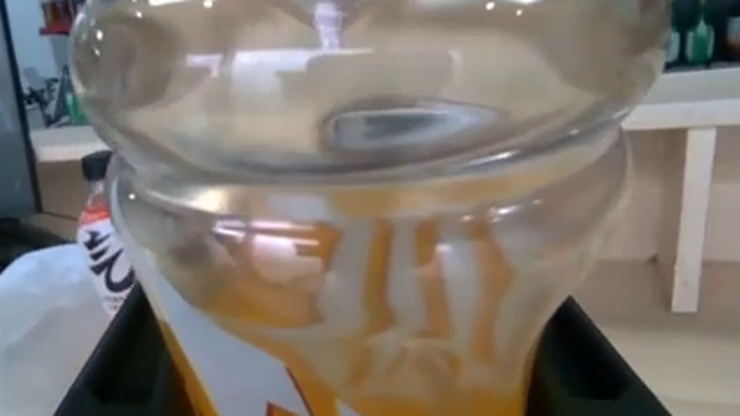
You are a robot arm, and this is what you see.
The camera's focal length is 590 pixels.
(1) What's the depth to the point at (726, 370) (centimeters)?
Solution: Approximately 45.0 cm
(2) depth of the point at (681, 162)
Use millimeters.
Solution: Approximately 496 mm
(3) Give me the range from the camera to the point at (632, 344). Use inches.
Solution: Approximately 19.2 in
